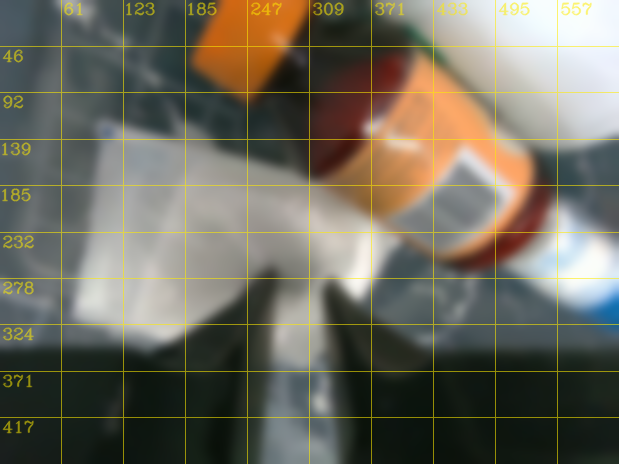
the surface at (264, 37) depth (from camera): 3.1 inches
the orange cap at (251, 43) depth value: 3.1 inches
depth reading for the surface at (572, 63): 3.3 inches
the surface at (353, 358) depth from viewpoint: 2.7 inches
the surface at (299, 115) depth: 3.5 inches
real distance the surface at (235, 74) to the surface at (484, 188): 2.6 inches
